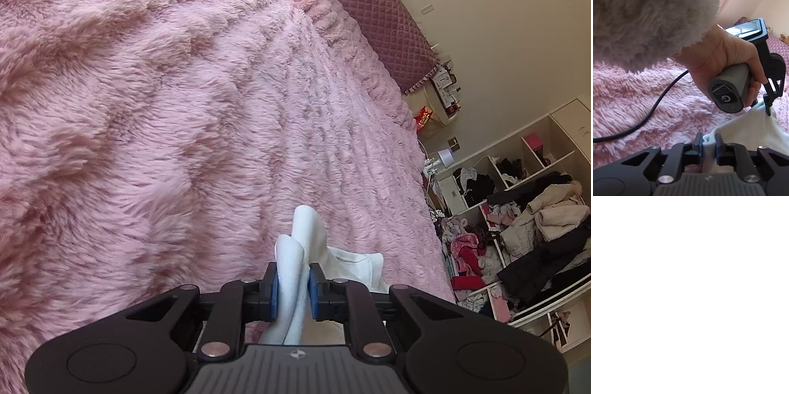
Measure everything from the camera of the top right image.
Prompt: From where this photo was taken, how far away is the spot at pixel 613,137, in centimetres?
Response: roughly 11.1 cm

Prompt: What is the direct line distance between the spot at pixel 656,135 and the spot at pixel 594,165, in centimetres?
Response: roughly 7.1 cm

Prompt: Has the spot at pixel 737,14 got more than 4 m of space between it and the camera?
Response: no

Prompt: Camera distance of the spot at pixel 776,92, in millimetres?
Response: roughly 247 mm

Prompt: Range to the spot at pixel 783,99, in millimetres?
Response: roughly 833 mm

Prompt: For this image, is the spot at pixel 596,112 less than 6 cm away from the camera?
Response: no

